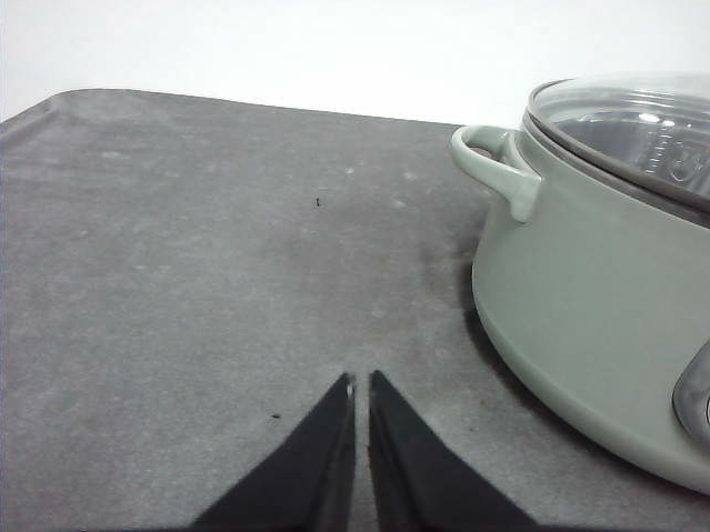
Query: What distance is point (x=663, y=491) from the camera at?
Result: 9.5 in
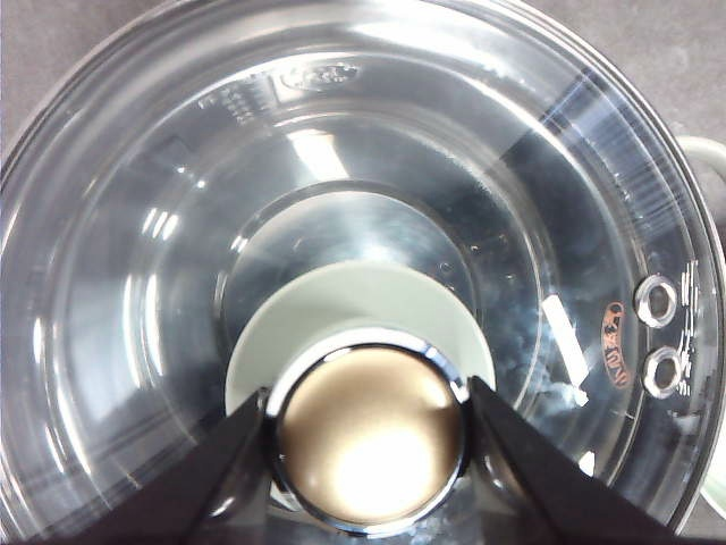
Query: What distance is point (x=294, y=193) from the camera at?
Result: 10.0 in
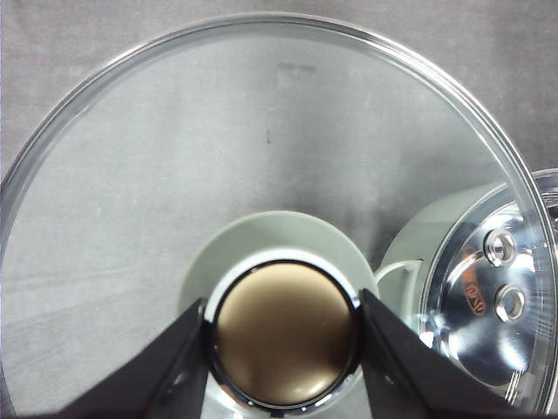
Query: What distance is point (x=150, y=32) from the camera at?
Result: 17.6 in
